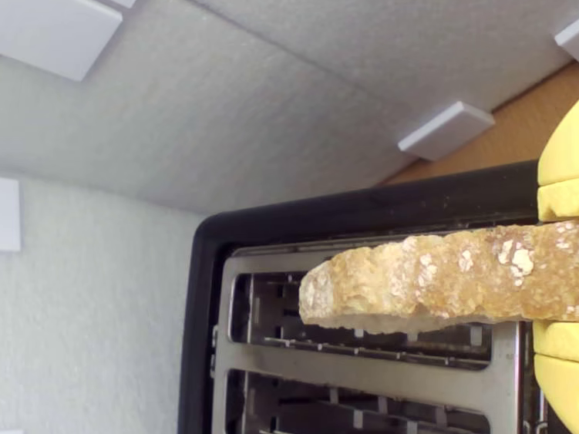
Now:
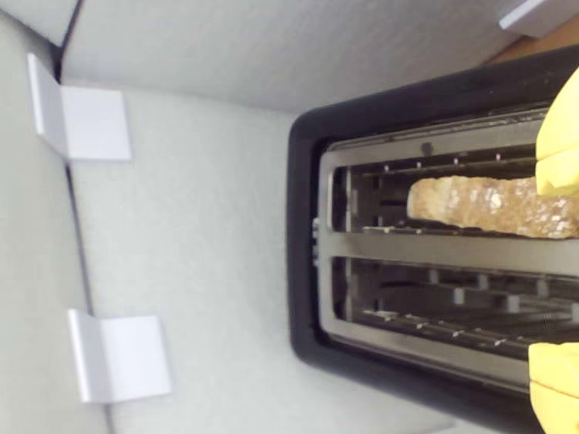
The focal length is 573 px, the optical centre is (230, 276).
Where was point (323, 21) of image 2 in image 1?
[232, 130]
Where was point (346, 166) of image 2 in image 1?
[250, 274]
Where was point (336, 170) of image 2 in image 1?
[239, 277]
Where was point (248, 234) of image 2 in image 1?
[145, 338]
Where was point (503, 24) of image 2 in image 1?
[401, 146]
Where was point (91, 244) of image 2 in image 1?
out of view
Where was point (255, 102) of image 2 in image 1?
[163, 202]
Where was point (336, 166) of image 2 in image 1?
[239, 273]
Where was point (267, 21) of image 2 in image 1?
[175, 124]
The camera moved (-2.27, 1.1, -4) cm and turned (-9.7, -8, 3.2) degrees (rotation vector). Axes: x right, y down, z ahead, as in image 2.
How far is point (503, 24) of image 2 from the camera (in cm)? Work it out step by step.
Match in image 1: (401, 146)
Lens distortion: small
With the camera's turn undone = (401, 146) rotated by (9.7, 8, -3.2) degrees = (494, 15)
Disparity in x = 494 - 503 = -9 px, too small to triangulate
Depth ~ 59.9 cm
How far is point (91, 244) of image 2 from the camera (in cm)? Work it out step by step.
Match in image 1: out of view, so can't triangulate
Depth ~ 56.3 cm
